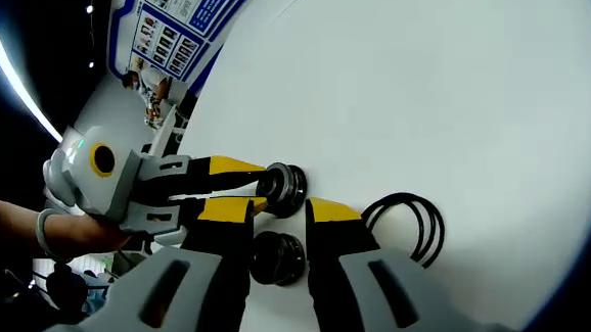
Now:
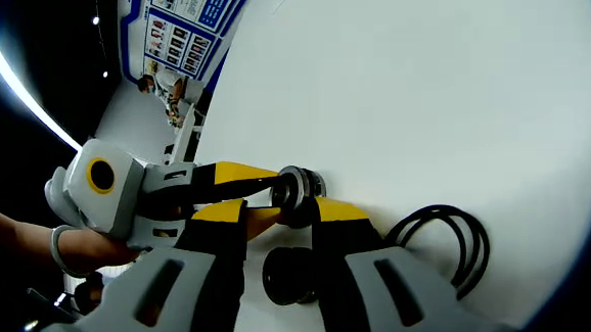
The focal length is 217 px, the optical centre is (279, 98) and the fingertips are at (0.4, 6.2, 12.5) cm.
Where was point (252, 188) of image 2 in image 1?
[242, 180]
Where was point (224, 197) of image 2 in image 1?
[216, 187]
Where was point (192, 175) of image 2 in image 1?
[188, 166]
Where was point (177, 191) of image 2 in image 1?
[172, 180]
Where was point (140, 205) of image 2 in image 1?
[135, 192]
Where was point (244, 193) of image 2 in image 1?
[236, 184]
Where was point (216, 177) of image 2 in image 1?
[210, 168]
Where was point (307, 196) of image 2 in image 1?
[291, 189]
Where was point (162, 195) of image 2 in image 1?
[157, 183]
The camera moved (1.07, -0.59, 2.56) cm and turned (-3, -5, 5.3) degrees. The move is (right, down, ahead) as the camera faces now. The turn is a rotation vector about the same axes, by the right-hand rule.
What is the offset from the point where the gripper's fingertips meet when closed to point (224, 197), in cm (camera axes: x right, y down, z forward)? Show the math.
In image 1: (216, 187)
Lens distortion: small
With the camera's turn undone = (216, 187) rotated by (3, 5, -5.3) degrees = (245, 177)
Shift in x = 245 - 224 = 21 px
Pixels from centre = 245 - 279 = -34 px
Depth = (focal length * move right - pixels from centre * move ahead) / shift = (217 * 1.07 - (-34) * 2.56) / 21 = (232.19 - (-87.04)) / 21 = 319.23 / 21 = 15.2 cm
Right of the camera ≈ -4.2 cm
Down from the camera ≈ 7.7 cm
Offset = (right, down, depth) - fingertips = (-4.2, 7.7, 15.2) - (0.4, 6.2, 12.5) = (-4.6, 1.5, 2.7) cm
Is that point where the fingertips would close? no
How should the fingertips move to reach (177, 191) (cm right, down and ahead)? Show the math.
In image 1: (172, 180)
Lens distortion: too large to triangulate
Depth ≈ 15.0 cm
Right of the camera ≈ -8.2 cm
Down from the camera ≈ 7.6 cm
Offset = (right, down, depth) - fingertips = (-8.2, 7.6, 15.0) - (0.4, 6.2, 12.5) = (-8.6, 1.4, 2.5) cm
Is that point where the fingertips would close? no
